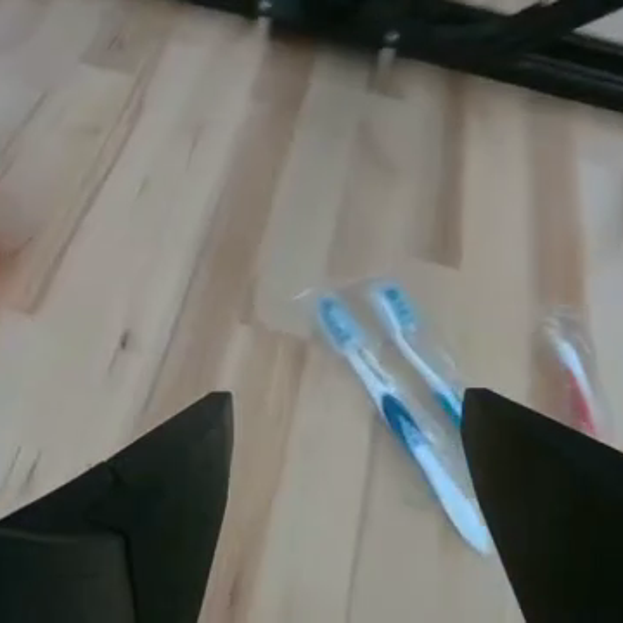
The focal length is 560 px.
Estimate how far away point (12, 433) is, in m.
0.282
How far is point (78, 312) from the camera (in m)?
0.321
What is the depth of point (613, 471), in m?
0.071
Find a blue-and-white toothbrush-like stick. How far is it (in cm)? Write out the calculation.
Position in the image: (340, 326)
Endpoints: (320, 298), (490, 548)
Size in pixels = √((490 − 320)² + (548 − 298)²) = 302 px
Actual size ≈ 16.7 cm
Distance from the camera = focal length × actual size / size in pixels = 560 × 16.7 / 302 = 31.0 cm
